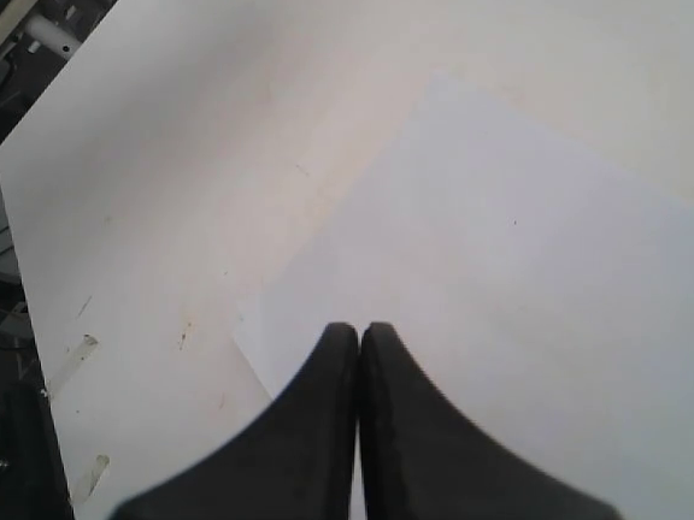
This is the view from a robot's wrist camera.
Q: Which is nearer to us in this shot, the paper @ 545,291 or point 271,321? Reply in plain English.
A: Should be the paper @ 545,291.
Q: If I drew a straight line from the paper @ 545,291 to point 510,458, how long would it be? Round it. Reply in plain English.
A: Just about 10 inches.
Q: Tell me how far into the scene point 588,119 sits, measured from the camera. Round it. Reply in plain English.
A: It's roughly 13 inches from the lens.
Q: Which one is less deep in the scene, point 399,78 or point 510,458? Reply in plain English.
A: Point 510,458 is closest.
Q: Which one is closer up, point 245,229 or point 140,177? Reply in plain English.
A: It looks like point 245,229 is nearer.
